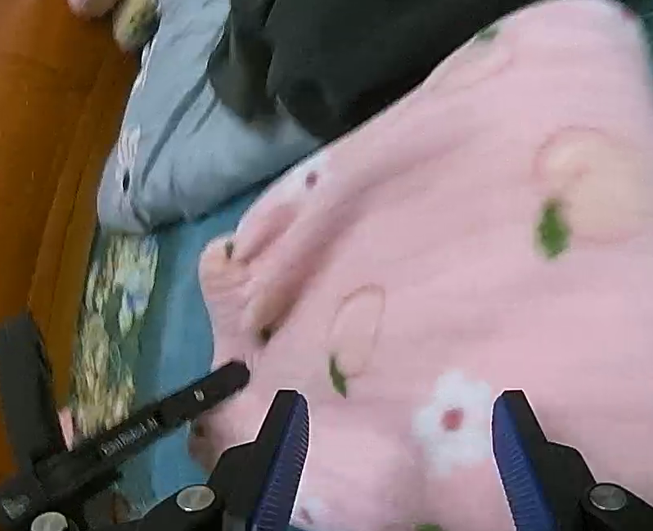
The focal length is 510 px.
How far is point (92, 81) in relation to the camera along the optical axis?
104.1 cm

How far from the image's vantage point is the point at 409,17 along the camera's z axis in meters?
0.255

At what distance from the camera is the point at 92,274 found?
99.5 cm

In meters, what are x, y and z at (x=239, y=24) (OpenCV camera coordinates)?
(-0.068, -0.175, 0.334)

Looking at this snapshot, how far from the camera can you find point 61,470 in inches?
9.45

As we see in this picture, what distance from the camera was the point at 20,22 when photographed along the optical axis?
0.913m

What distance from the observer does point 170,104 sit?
607 millimetres

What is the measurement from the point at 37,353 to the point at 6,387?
0.096 feet

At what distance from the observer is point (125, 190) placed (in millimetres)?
689

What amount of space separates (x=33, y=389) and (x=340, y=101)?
0.249 meters

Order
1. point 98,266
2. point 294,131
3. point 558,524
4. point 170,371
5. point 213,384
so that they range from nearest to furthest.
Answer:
point 558,524
point 213,384
point 294,131
point 170,371
point 98,266

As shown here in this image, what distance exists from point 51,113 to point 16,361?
0.927m

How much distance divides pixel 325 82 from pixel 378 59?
0.114ft

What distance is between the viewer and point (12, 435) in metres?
0.242

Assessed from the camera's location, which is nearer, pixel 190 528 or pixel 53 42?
pixel 190 528

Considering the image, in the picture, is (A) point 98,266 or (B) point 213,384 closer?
(B) point 213,384

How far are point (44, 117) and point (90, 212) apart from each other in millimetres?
245

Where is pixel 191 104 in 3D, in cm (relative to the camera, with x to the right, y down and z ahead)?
(-17.3, -19.9, 59.1)

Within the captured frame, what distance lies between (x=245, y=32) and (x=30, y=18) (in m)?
0.972

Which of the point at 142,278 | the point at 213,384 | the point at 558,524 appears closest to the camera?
the point at 558,524

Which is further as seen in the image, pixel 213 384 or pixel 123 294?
pixel 123 294

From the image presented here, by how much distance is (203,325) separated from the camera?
0.521m

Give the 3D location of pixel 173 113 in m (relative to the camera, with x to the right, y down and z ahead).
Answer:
(-0.199, -0.192, 0.601)
